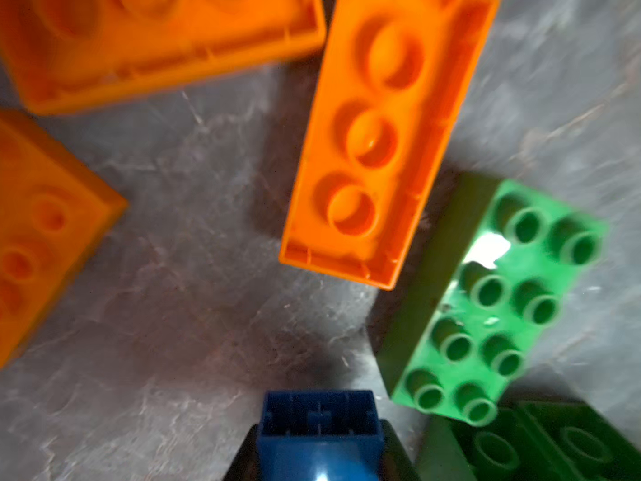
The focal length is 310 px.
which farther the green lego at (494,472) vs the green brick at (512,248)	the green lego
est. length of the green brick at (512,248)	6.0 centimeters
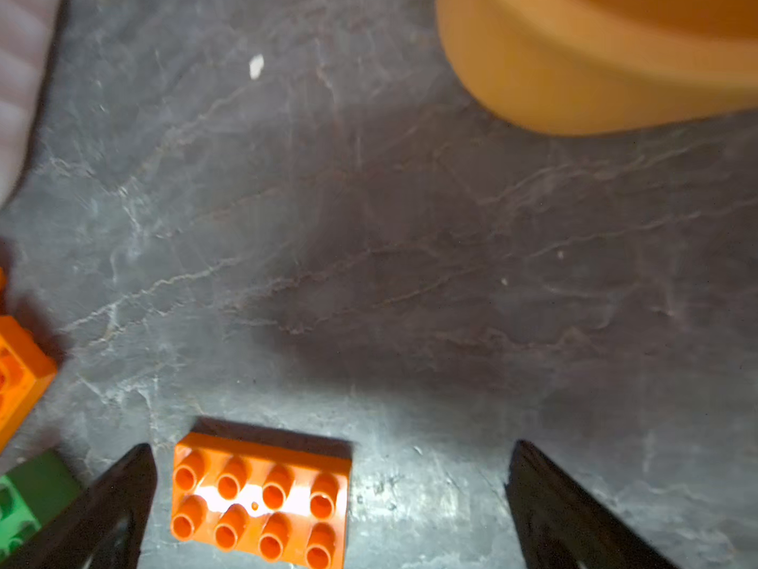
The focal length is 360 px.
which farther the yellow container vs the green brick at (28,496)	the green brick
est. length of the studs-up brick at (260,499)	6.1 centimeters
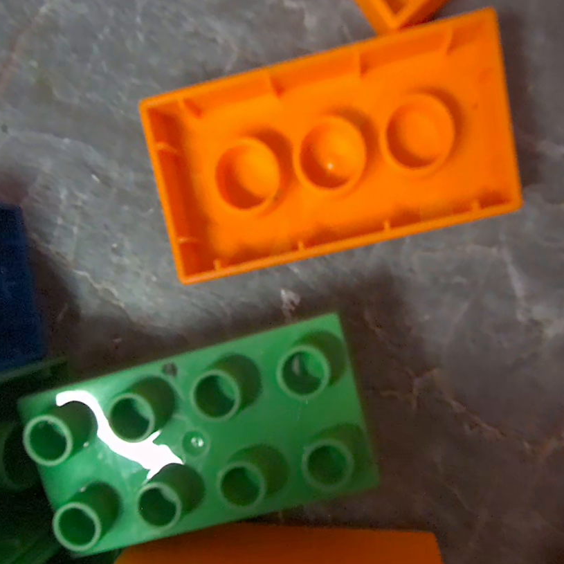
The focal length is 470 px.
est. length of the green lego at (210,437)	6.2 centimeters
